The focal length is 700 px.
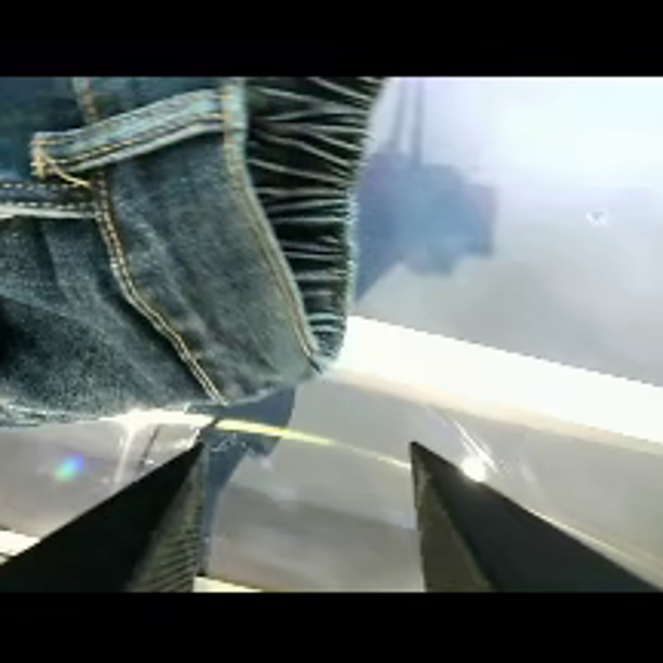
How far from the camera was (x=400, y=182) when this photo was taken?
0.24 metres

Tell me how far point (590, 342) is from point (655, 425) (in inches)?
1.75

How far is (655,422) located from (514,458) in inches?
2.09

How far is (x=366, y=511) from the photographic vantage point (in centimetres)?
29.5

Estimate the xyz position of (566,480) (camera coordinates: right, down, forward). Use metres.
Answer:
(0.094, 0.060, 0.286)

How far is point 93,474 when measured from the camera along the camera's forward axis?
0.29 meters

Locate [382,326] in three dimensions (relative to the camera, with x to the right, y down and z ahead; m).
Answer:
(0.019, -0.002, 0.262)

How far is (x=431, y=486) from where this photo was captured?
14.1 centimetres

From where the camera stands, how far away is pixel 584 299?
25.7cm

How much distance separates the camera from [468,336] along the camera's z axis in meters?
0.26

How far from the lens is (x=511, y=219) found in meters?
0.25

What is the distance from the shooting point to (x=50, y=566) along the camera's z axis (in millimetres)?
102

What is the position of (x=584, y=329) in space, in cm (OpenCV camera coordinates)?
(9.1, 0.0, 26.1)

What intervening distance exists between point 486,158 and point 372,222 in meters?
0.04

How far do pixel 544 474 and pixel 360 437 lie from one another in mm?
75

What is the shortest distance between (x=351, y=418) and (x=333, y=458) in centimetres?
2.0

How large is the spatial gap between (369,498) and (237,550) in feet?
0.21

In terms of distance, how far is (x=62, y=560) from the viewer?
0.10 m
